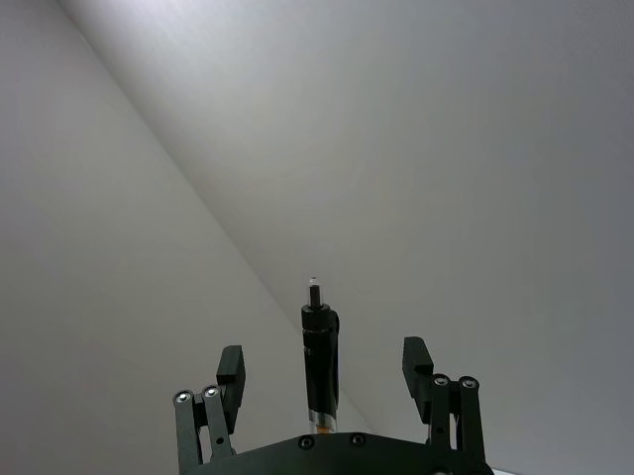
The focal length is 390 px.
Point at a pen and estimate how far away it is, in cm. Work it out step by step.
Pixel: (319, 366)
Edges: (304, 356), (338, 356)
Apparent size = 338 - 304 = 34 px
Actual size ≈ 1.4 cm
Distance = focal length × actual size / apparent size = 390 × 1.4 / 34 = 16.1 cm
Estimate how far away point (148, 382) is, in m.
0.767
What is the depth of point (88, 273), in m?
0.775
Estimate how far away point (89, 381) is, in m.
0.726
